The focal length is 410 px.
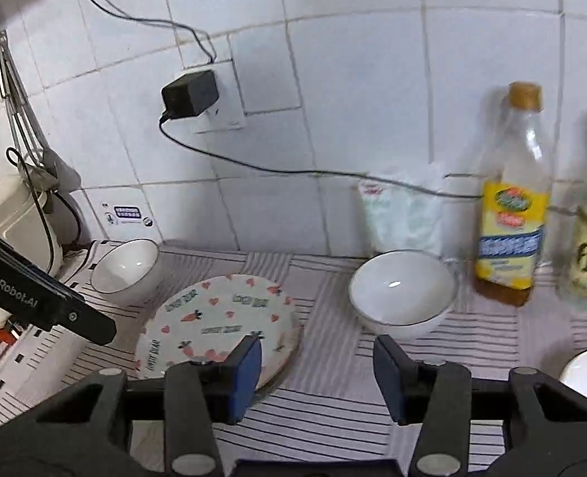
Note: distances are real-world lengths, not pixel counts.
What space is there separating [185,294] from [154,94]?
0.918ft

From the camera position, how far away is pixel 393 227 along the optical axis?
48.3cm

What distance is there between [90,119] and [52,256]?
0.265 metres

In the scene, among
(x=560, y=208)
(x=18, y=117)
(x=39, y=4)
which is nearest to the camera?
(x=560, y=208)

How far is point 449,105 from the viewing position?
0.422 meters

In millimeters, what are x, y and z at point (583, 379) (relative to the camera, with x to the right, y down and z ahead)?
(272, 132, 304)

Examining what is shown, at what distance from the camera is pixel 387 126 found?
0.463 m

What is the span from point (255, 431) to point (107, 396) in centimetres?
35.6

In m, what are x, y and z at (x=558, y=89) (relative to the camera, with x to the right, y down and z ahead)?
(0.284, -0.165, 0.362)

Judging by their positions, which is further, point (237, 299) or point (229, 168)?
point (229, 168)

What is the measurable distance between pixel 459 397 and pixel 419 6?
16.14 inches

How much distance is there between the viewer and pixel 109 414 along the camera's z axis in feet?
0.230

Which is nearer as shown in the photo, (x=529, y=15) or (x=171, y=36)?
(x=529, y=15)

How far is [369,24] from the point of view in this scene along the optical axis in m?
0.397

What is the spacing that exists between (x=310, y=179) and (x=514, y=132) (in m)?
0.269

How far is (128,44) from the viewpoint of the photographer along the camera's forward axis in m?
0.495

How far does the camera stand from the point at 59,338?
0.568m

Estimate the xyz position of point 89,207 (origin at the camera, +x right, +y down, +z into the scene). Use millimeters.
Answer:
(-393, -62, 731)

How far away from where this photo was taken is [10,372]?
522mm

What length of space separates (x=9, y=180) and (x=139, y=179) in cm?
27.5

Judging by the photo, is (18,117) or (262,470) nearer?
(262,470)

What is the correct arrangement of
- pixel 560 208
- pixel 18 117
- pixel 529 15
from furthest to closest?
pixel 18 117 > pixel 560 208 > pixel 529 15

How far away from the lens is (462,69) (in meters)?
0.392
